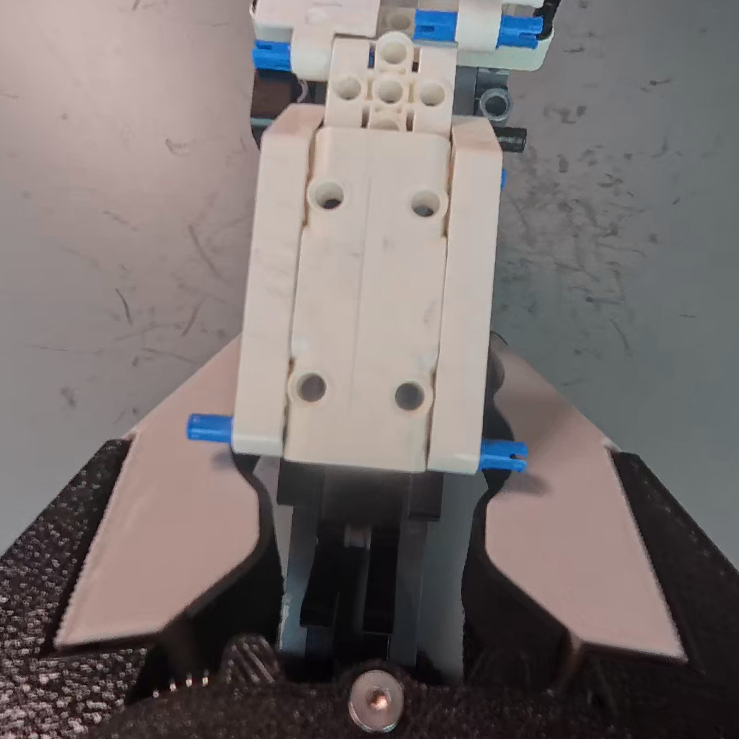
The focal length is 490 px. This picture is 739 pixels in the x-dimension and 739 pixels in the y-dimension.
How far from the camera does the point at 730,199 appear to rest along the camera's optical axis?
6.87 inches

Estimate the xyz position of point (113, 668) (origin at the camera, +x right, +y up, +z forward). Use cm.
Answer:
(-3.0, -3.5, 5.7)

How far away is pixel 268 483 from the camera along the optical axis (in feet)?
0.52

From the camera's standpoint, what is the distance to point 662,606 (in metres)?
0.06

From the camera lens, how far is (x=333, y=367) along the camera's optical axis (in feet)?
0.26

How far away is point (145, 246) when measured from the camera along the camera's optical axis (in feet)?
0.58

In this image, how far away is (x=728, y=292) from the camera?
0.17 metres

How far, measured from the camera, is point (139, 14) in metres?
0.19

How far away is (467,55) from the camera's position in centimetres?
9.8

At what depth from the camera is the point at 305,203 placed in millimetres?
83
